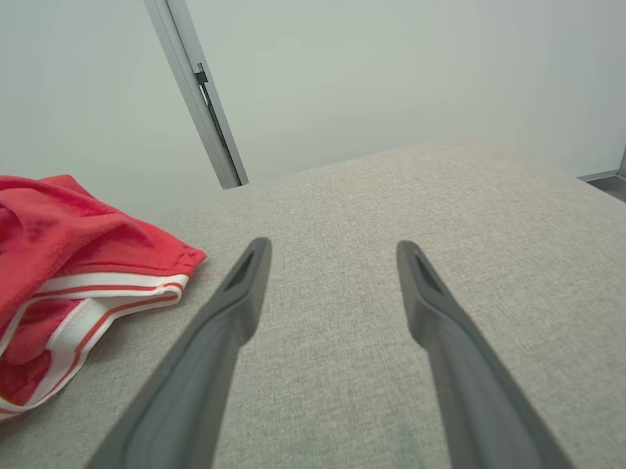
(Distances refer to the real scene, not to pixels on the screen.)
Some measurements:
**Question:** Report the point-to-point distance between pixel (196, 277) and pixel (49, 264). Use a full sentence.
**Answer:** The actual distance between pixel (196, 277) and pixel (49, 264) is close to 0.099 m.

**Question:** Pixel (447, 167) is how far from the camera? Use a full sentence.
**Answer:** From where the picture was taken, pixel (447, 167) is about 0.354 m away.

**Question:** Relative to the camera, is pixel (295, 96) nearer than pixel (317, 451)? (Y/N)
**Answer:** N.

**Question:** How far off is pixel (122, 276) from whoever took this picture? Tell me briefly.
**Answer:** The camera depth at pixel (122, 276) is 0.229 m.

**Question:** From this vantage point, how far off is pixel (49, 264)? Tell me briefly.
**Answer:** The camera sees pixel (49, 264) at a depth of 0.196 m.

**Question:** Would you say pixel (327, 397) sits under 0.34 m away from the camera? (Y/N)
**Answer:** Y.

